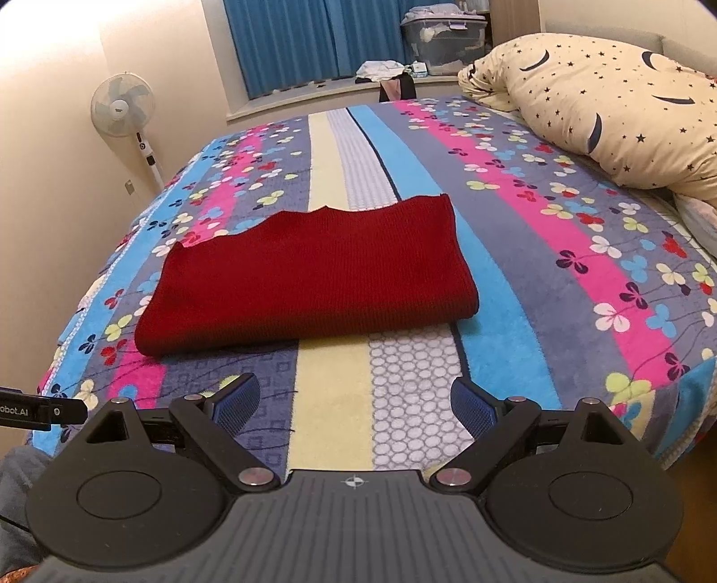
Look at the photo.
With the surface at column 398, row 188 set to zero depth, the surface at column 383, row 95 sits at 1135 millimeters.
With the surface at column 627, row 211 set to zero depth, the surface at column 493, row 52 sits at 556 millimeters.
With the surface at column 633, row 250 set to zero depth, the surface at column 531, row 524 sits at -431 millimeters.
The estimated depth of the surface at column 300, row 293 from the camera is 451 millimeters.
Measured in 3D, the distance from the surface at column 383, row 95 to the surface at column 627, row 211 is 1768 millimeters.
